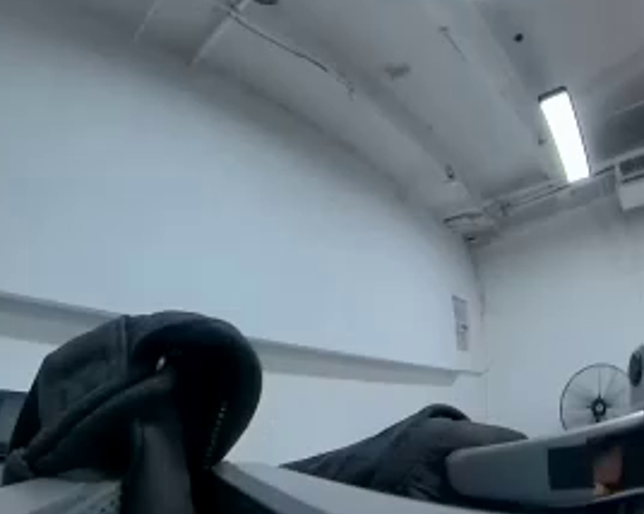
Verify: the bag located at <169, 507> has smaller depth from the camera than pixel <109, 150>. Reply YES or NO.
YES
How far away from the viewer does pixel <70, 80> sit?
1.28 m
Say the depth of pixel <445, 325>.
3.58 m
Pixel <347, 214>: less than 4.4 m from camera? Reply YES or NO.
YES
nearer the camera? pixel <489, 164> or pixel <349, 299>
pixel <349, 299>
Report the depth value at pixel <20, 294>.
0.92 m
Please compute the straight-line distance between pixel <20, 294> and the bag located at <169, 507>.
1.27 m
